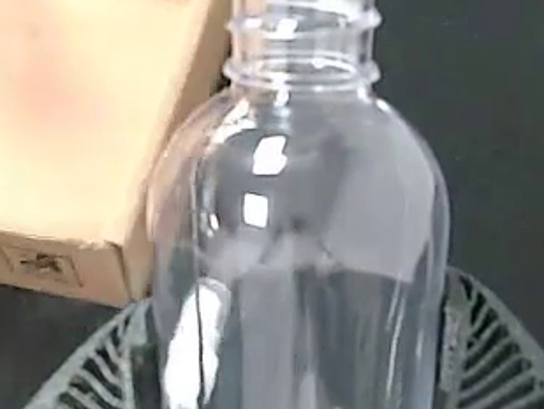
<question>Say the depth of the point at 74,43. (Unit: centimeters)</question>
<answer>32.0 cm.</answer>
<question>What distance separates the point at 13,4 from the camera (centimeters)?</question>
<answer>32.7 cm.</answer>
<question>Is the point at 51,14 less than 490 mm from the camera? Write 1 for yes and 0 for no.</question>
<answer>1</answer>
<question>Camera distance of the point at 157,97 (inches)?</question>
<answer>12.1 in.</answer>
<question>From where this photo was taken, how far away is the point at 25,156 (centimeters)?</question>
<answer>29.6 cm.</answer>
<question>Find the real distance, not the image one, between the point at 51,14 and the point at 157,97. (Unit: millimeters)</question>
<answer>58 mm.</answer>
